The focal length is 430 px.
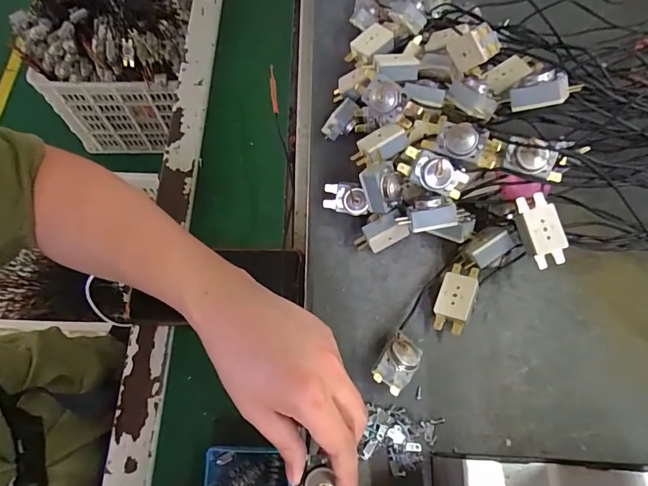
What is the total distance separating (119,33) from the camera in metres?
0.93

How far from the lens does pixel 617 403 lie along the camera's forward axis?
1.156ft

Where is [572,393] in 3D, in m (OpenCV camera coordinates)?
(0.204, 0.124, 0.358)

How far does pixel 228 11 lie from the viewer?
54.0 centimetres

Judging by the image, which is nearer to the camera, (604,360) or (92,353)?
(604,360)

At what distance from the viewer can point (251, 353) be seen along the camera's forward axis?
0.26 m

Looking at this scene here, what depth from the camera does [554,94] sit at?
0.34 m

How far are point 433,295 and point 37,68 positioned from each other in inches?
43.29

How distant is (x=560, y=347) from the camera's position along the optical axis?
0.38 meters

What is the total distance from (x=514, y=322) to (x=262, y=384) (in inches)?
9.49

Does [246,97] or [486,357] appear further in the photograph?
[246,97]

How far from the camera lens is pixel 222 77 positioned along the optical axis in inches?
20.34

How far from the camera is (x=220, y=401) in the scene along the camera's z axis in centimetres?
38.3

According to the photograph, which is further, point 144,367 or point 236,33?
point 236,33

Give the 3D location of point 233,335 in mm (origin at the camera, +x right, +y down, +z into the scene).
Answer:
(-57, 58, 268)

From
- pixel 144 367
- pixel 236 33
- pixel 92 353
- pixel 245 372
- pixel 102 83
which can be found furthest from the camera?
pixel 102 83

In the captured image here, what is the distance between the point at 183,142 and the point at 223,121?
0.171 feet

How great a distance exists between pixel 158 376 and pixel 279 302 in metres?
0.17

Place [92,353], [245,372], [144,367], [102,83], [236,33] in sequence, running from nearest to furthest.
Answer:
[245,372] < [144,367] < [92,353] < [236,33] < [102,83]

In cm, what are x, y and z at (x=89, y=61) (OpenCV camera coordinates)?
(-54.3, -42.0, 98.5)

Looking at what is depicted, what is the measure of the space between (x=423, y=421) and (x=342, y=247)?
164 millimetres

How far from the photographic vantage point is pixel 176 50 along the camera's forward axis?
0.96m

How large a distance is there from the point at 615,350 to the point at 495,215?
0.15m
